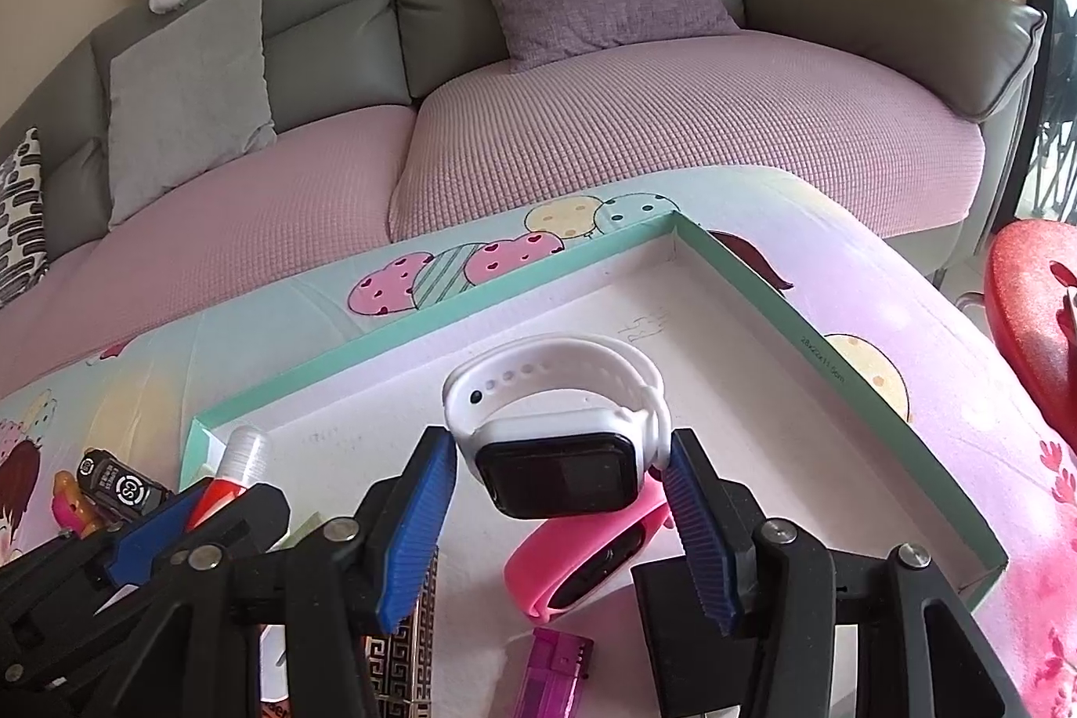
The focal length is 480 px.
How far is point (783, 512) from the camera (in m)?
0.153
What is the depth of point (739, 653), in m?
0.101
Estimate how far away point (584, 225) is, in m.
0.314
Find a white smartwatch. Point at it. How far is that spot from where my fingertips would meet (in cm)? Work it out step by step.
Where the fingertips would meet: at (557, 444), depth: about 12.9 cm
White smartwatch: at (581, 460), depth: about 10.2 cm
Ahead = object depth - fingertip depth = 10.2 - 12.9 = -2.7 cm
Right of the fingertips: about 0.5 cm
Down from the fingertips: about -0.4 cm
Distance = sqrt(ahead^2 + right^2 + down^2) = sqrt((-2.7)^2 + 0.5^2 + (-0.4)^2) = 2.8 cm
